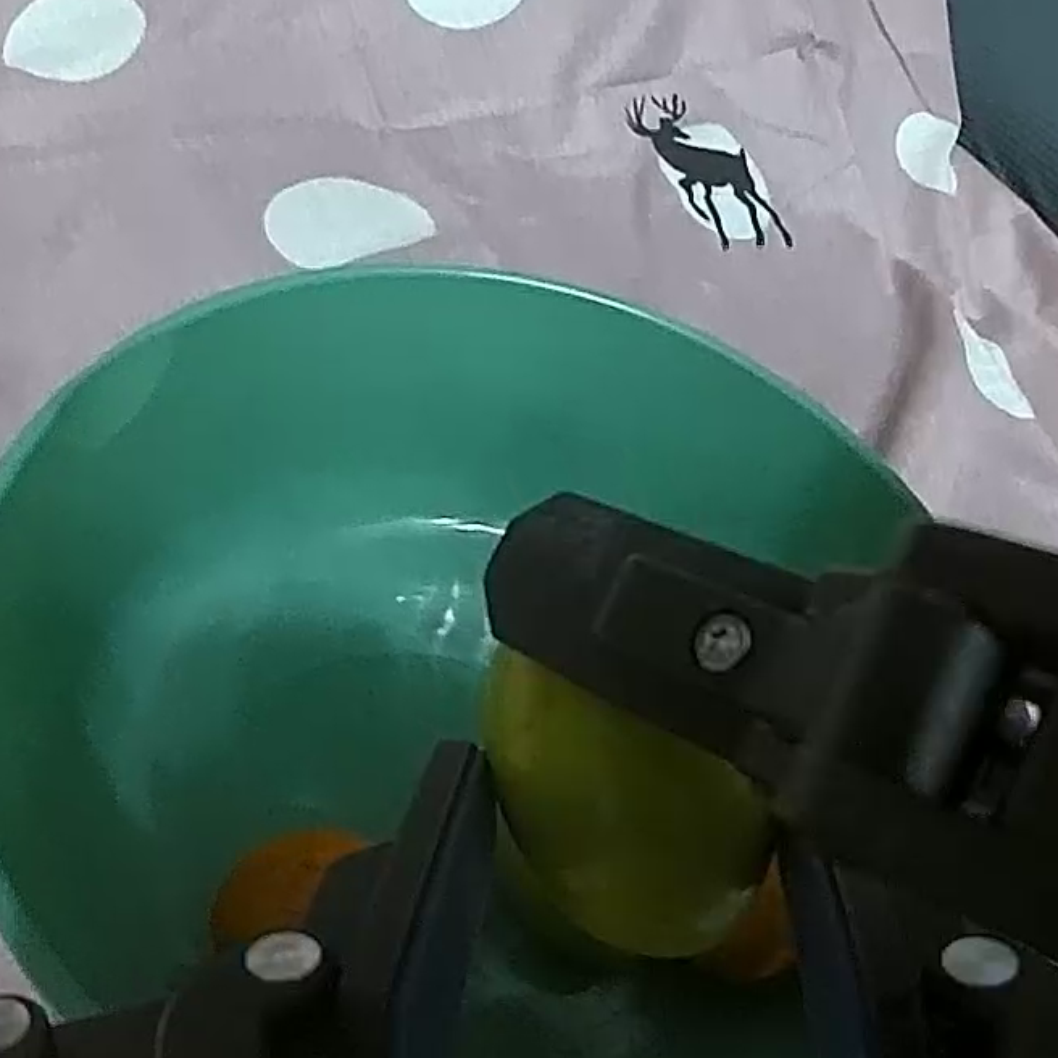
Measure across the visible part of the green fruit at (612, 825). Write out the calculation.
Actual span ≈ 3.5 cm
Endpoints: (489, 761), (750, 898)
Span in the image = sqrt((750 - 489)^2 + (898 - 761)^2) = 295 px
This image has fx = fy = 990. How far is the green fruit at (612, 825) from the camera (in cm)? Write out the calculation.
Distance = focal length * actual span / span in the image = 990 * 3.5 / 295 = 11.7 cm
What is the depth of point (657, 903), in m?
0.111
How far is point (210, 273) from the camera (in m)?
0.311
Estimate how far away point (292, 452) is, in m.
0.226
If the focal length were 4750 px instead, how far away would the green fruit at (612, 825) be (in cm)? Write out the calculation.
Distance = focal length * actual span / span in the image = 4750 * 3.5 / 295 = 56.4 cm
